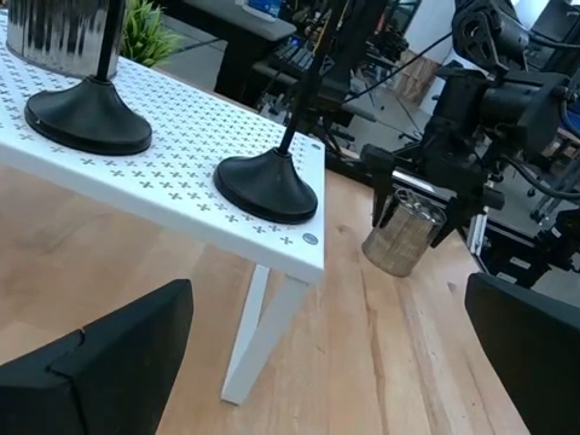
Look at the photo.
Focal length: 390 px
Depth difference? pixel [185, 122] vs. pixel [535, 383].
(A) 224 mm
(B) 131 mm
A
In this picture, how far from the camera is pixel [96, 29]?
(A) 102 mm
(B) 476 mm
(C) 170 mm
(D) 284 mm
D
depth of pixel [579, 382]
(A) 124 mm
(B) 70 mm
B
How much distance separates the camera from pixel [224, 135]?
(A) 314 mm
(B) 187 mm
A
